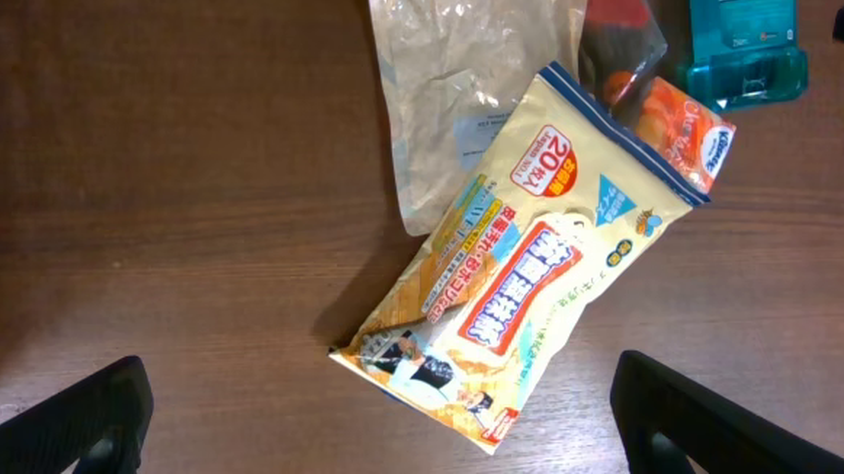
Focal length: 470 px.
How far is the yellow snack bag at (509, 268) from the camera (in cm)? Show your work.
Physical size ≈ 21.3 cm
Opposite edges: (400, 398), (628, 130)
Size in pixels = √((628 - 400)² + (398 - 130)²) = 352 px
Depth = focal length · physical size / size in pixels = 470 · 21.3 / 352 = 28.4 cm
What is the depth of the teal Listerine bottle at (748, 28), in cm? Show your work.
Physical size ≈ 6.7 cm
Opposite edges: (694, 31), (797, 26)
Size in pixels = √((797 - 694)² + (31 - 26)²) = 103 px
Depth = focal length · physical size / size in pixels = 470 · 6.7 / 103 = 30.6 cm
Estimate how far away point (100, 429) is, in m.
0.079
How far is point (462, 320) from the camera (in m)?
0.278
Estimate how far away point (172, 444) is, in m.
0.299
